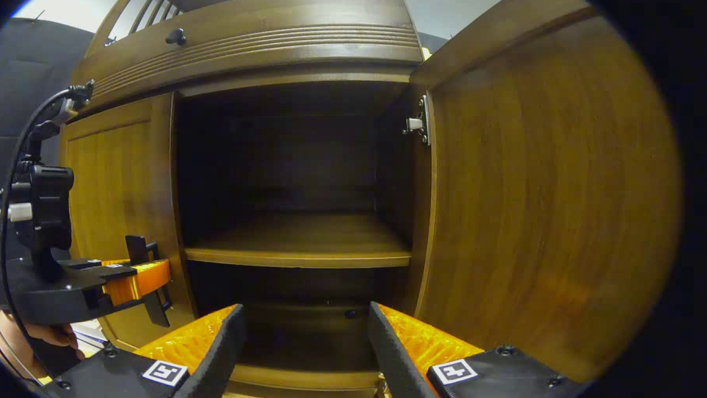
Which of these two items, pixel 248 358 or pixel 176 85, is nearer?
pixel 176 85

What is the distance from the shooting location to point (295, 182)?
565 millimetres

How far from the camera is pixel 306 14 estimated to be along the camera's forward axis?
20.8 cm

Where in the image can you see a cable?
[6,191]

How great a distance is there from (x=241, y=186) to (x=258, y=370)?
464mm

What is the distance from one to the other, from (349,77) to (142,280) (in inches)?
12.71

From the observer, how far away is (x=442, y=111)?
19.9cm

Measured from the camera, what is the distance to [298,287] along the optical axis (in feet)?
1.995

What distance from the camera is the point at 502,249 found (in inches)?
5.25

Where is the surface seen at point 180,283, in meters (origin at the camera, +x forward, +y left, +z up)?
(0.240, 0.208, -0.120)

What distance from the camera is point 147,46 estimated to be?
189mm

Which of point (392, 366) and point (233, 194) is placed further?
point (233, 194)

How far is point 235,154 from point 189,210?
30.7 cm

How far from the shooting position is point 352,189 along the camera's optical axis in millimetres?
580

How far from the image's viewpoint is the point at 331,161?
565 mm

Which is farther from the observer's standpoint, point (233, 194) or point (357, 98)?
point (233, 194)

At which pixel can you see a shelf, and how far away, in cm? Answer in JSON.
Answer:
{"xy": [305, 244], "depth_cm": 31.0}

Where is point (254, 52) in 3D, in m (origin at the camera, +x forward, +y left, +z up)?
(0.210, 0.096, 0.178)

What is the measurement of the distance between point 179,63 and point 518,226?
1.185 feet
